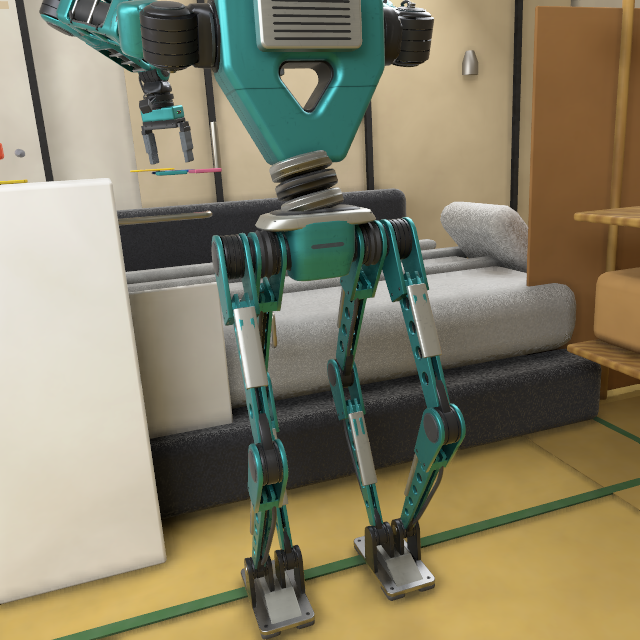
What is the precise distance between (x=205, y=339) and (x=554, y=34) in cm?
139.3

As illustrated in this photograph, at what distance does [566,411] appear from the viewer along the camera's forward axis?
78.21 inches

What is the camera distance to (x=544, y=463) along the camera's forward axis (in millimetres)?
1807

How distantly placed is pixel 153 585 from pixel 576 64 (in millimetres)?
1906

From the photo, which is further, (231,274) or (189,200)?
(189,200)

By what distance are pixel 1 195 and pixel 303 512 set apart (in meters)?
1.057

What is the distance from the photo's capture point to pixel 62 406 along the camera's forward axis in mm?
1289

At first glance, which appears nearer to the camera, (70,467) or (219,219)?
(70,467)

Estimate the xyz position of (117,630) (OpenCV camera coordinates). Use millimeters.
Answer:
(-416, 638, 1241)

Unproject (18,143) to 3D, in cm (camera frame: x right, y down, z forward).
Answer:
(-133.6, -78.2, 267.7)

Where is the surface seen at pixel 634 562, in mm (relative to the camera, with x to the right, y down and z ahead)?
(709, 547, 1362)

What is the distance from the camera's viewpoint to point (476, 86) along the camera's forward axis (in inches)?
129.06

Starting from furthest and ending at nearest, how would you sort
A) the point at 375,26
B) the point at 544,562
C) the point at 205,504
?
the point at 205,504, the point at 544,562, the point at 375,26

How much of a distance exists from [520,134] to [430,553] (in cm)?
271.3

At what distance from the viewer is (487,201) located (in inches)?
136.37

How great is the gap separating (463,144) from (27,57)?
2.176m

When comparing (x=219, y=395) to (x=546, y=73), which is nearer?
(x=219, y=395)

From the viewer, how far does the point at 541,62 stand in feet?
6.061

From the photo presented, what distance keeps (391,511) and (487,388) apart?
51.3 cm

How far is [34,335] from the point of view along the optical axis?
1.238m

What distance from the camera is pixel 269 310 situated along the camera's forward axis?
1.178 m

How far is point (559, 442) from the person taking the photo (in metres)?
1.909

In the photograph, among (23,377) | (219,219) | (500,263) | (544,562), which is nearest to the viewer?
(23,377)
